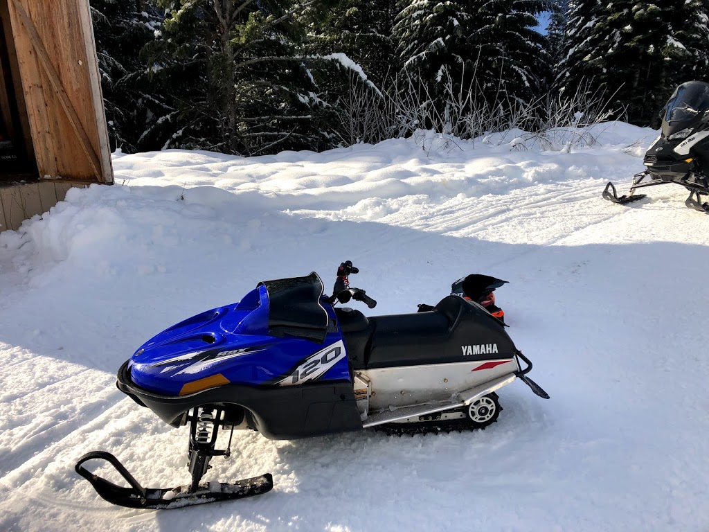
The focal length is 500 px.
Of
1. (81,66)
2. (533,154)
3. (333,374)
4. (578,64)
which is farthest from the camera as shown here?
(578,64)

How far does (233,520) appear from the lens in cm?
194

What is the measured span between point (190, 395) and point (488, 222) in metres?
4.12

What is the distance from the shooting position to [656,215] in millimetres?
5324

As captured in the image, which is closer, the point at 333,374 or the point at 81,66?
the point at 333,374

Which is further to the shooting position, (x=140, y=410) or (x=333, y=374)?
(x=140, y=410)

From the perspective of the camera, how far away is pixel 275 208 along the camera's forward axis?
5805 mm

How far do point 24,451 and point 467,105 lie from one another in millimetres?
15294

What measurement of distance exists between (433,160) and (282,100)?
5.02 m

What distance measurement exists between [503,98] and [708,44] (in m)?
8.53

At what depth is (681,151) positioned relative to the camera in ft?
17.9

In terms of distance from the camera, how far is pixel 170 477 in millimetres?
2148

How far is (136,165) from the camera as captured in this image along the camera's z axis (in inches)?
293

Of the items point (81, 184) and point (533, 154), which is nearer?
point (81, 184)

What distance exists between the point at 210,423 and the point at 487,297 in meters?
1.73

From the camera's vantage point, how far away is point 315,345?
6.93 feet

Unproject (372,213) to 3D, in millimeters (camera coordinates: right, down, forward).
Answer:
(208, -593, 5680)

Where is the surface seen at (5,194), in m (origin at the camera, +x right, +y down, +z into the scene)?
(-3.31, -0.67, 4.75)

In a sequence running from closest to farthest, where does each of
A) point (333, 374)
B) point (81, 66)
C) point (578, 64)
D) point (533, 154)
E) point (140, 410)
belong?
point (333, 374)
point (140, 410)
point (81, 66)
point (533, 154)
point (578, 64)

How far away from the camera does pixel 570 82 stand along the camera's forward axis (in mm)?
18938

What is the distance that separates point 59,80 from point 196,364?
480cm

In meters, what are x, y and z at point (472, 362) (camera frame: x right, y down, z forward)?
(0.56, 0.46, 2.36)

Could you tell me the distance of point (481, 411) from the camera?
2.40m
